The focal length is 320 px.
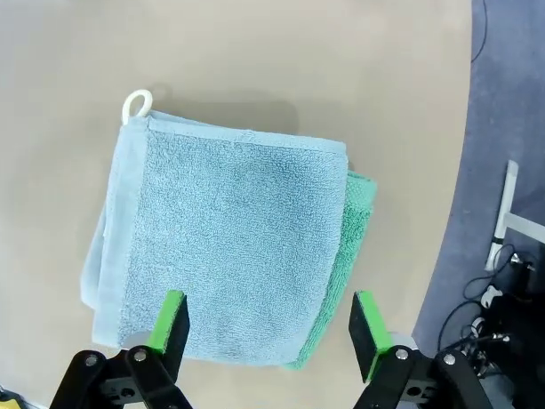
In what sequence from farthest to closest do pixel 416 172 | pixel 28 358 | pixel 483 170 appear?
pixel 483 170, pixel 28 358, pixel 416 172

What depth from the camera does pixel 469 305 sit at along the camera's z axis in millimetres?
1266

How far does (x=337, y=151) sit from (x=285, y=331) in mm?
141

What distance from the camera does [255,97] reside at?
240mm

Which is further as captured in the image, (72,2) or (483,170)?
(483,170)

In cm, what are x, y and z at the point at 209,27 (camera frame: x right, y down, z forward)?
(-5.0, -14.2, 22.8)

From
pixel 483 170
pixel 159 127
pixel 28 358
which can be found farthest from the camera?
pixel 483 170

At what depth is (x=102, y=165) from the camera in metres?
0.246

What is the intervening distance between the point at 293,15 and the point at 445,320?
148.4 centimetres

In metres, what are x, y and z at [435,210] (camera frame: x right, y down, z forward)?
(0.144, 0.005, 0.260)

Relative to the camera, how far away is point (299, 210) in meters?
0.217

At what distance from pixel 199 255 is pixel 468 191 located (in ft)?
4.218

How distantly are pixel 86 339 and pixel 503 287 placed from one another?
5.370ft

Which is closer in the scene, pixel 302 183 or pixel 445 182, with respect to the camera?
pixel 302 183

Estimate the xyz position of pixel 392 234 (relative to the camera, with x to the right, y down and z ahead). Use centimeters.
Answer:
(10.3, 2.5, 26.4)

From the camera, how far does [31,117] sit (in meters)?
0.235

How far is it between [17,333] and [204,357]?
261 millimetres

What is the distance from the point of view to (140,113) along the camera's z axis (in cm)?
23.5

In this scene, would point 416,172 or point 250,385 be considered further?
point 250,385

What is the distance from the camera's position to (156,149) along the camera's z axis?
209 mm

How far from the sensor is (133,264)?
0.712 ft

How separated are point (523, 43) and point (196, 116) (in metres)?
1.639

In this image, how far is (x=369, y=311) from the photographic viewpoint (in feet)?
0.390
